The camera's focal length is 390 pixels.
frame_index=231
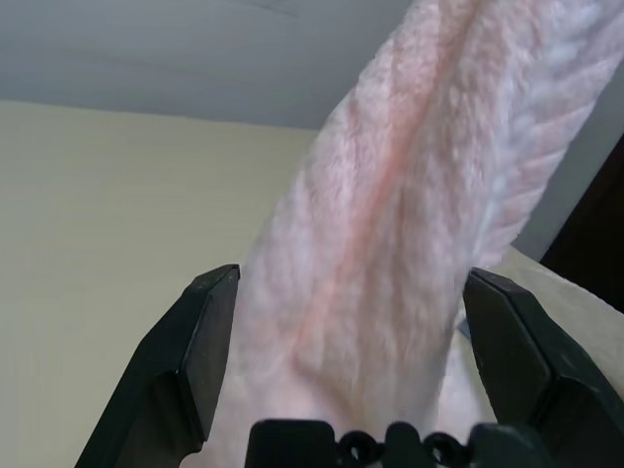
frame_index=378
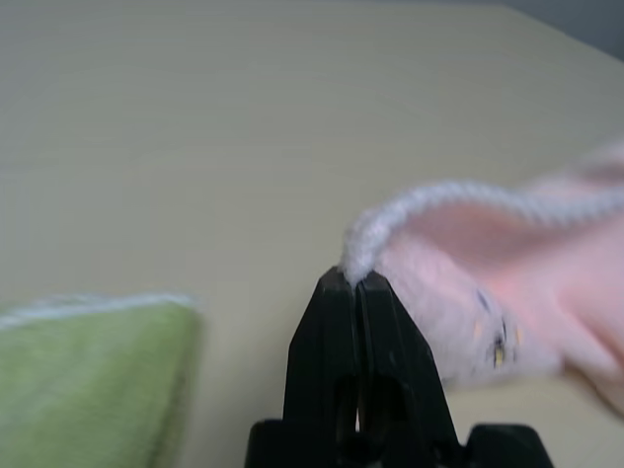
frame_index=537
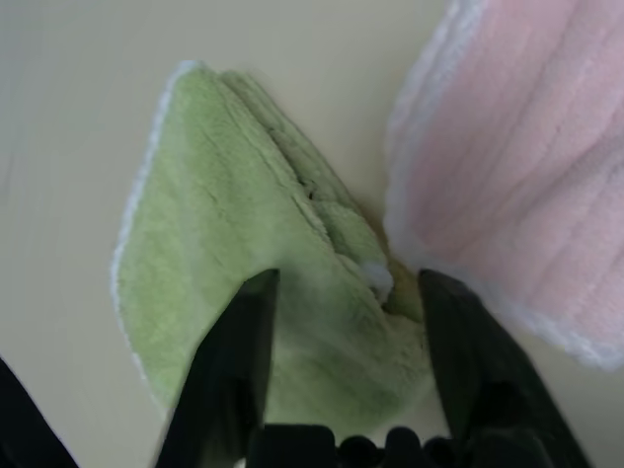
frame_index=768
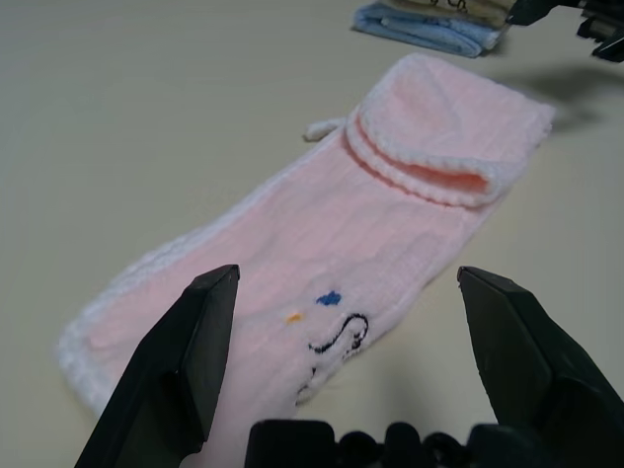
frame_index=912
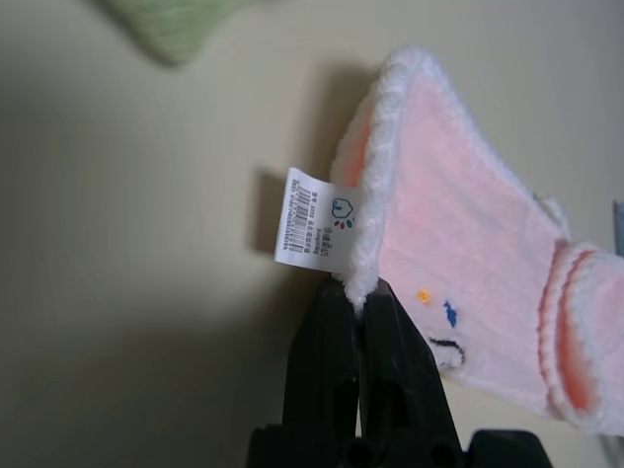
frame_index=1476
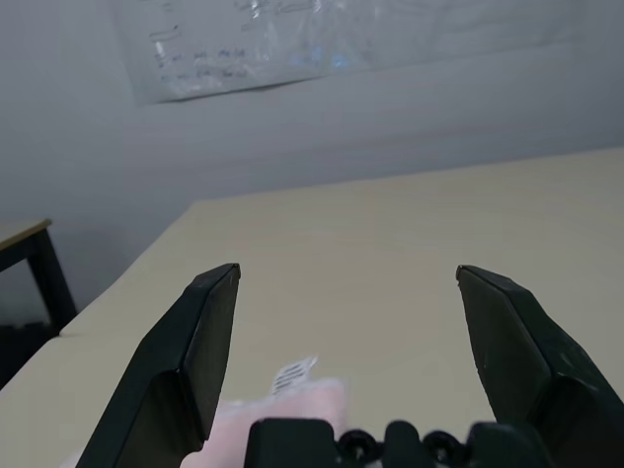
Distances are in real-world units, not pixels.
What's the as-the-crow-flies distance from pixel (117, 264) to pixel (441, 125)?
About 124.9 cm.
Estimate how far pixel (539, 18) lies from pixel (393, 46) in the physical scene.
~40.6 cm
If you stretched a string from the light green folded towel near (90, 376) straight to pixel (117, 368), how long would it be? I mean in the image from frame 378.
That's roughly 1.1 cm.
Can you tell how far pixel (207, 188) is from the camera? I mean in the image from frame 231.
It's about 63.6 cm away.
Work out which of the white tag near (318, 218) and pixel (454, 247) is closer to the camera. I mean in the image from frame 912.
The white tag near (318, 218) is closer to the camera.
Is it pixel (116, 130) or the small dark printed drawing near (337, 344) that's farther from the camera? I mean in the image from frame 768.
pixel (116, 130)
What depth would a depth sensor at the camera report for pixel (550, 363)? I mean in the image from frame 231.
7.6 cm from the camera.
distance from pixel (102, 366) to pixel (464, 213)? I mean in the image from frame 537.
approx 27.2 cm
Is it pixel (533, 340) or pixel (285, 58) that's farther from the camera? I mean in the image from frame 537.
Pixel (285, 58), by depth.
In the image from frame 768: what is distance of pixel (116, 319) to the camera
Roughly 18.4 cm.
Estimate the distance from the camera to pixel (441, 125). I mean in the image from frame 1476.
The camera is 119.8 cm from pixel (441, 125).
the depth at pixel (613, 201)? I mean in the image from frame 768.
Around 26.2 cm.
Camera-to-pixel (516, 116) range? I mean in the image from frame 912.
Pixel (516, 116) sits about 29.7 cm away.
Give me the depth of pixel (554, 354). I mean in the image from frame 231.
It's 7.7 cm away.
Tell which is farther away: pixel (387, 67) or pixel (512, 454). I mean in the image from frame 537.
Pixel (387, 67), I'd say.
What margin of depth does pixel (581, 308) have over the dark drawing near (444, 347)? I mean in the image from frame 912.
Pixel (581, 308) is 6.2 cm farther back.
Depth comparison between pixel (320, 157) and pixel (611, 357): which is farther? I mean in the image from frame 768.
I think pixel (320, 157).
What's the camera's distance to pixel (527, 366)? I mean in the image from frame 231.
Its depth is about 8.1 cm.
